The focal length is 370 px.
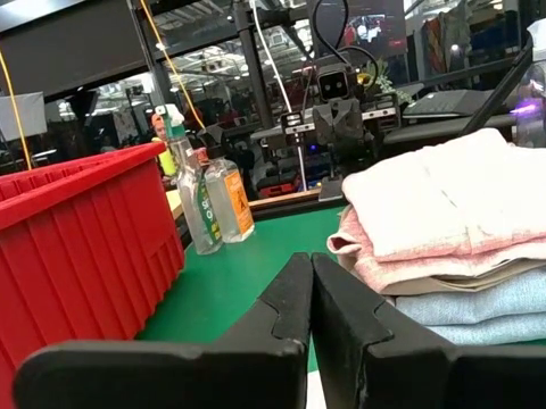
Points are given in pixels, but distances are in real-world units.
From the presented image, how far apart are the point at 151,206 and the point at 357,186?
0.285 metres

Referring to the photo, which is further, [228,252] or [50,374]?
[228,252]

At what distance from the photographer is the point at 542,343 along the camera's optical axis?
0.300 m

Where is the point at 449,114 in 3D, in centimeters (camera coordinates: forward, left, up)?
(101.5, -48.6, 24.8)

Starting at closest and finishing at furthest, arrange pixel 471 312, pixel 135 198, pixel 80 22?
pixel 471 312 < pixel 135 198 < pixel 80 22

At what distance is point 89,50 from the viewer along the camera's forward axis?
11.465ft

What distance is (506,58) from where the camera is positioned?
3293mm

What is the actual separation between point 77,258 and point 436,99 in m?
1.181

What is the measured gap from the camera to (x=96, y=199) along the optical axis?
392 millimetres

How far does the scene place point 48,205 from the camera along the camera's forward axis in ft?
1.013

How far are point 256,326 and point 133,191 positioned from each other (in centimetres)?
44.8

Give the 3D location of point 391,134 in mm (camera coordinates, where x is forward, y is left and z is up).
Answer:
(1030, -331, 195)

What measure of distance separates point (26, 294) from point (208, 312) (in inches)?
9.47

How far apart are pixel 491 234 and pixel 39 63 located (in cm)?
432.6

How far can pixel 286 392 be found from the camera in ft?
0.118

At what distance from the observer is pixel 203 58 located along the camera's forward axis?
11.448 ft

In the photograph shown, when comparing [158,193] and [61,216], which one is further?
[158,193]

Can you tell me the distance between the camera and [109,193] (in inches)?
16.43

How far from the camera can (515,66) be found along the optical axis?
63.4cm

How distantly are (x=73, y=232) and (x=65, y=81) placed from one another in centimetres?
391.0

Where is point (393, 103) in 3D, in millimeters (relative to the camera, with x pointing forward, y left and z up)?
(588, -191, 160)

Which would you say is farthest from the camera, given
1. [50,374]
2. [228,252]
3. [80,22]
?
[80,22]

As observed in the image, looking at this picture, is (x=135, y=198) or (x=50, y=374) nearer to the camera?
(x=50, y=374)
